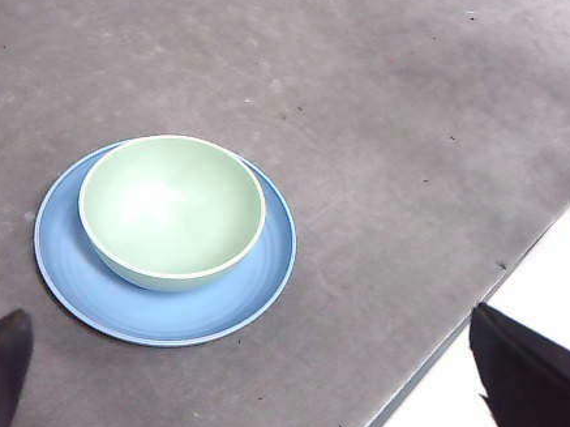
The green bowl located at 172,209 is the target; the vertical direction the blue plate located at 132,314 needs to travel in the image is up.
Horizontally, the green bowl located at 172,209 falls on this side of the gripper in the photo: left
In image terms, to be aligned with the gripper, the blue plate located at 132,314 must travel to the right.
